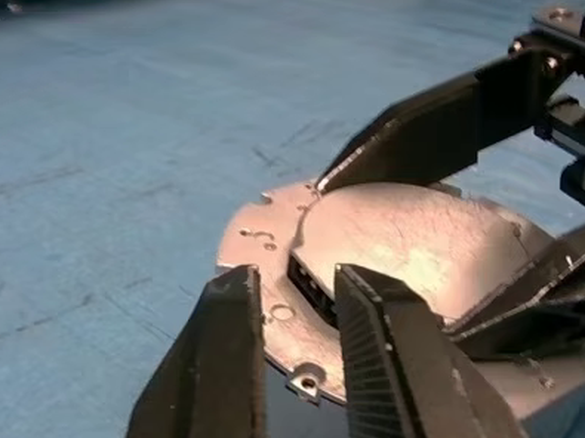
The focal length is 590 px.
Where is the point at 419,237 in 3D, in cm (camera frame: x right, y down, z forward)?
(3.0, 0.5, 14.1)

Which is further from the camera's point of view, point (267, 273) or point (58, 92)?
point (58, 92)

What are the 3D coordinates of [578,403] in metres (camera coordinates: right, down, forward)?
(0.061, 0.039, 0.126)

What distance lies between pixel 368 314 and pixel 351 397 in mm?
13

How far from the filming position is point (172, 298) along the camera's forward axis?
0.18m

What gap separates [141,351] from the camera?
0.16m

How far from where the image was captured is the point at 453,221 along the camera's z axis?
0.484ft

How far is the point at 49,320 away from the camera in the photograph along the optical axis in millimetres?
170

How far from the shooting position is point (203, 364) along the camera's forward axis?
7.0 centimetres

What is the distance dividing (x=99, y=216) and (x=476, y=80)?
0.14 meters

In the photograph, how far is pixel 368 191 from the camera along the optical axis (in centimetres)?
15.5

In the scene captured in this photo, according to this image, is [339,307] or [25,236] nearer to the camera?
[339,307]

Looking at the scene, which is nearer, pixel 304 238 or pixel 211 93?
pixel 304 238

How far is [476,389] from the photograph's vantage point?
0.231 feet

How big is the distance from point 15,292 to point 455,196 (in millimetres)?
137

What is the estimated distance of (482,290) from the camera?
126 millimetres

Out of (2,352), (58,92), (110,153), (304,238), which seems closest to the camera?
(304,238)

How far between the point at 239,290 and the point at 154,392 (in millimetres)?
22

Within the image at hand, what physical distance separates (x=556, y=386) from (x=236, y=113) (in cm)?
24.7

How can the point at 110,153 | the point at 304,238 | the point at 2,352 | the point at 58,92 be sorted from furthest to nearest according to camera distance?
the point at 58,92, the point at 110,153, the point at 2,352, the point at 304,238

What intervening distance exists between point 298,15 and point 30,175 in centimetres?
37.6

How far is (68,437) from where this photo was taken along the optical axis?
13.5 centimetres

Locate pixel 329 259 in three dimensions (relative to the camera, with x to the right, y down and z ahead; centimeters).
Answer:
(0.8, 0.9, 13.1)
